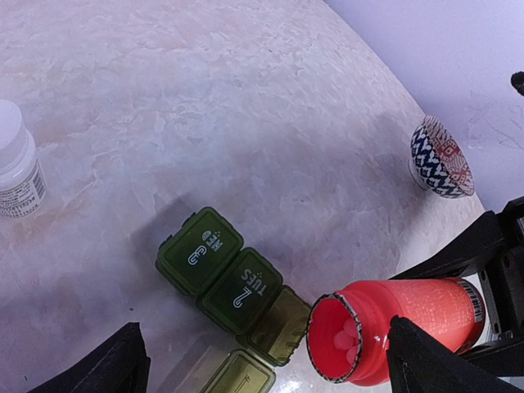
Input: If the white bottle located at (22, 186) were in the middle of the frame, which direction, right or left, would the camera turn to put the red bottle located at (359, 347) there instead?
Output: right
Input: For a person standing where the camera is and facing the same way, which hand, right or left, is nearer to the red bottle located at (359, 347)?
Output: right
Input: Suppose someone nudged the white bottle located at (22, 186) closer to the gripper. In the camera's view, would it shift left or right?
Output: right
